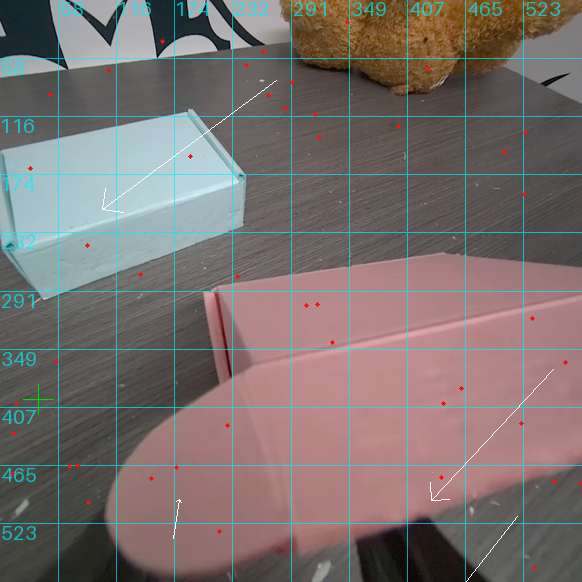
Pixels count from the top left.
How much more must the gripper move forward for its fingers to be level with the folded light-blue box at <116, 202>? 148 mm
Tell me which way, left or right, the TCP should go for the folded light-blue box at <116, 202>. left
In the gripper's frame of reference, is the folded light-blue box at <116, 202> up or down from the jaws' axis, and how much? 34 mm up
